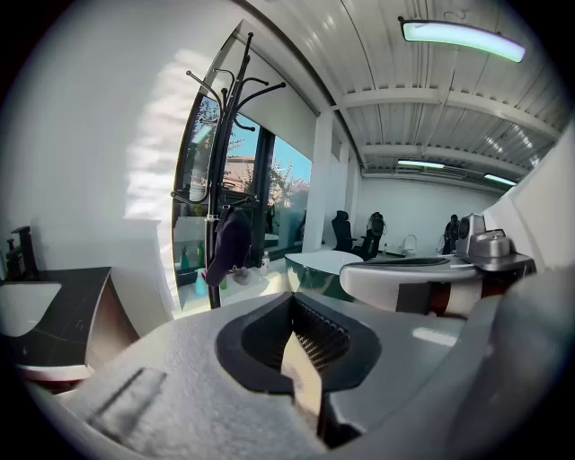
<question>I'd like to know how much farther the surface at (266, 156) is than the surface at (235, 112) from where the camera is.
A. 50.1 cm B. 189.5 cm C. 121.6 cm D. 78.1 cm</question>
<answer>D</answer>
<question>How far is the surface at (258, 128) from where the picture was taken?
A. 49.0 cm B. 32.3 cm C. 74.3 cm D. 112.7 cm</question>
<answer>D</answer>
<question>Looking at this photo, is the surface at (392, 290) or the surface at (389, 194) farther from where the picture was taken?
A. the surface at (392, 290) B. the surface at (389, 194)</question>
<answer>B</answer>
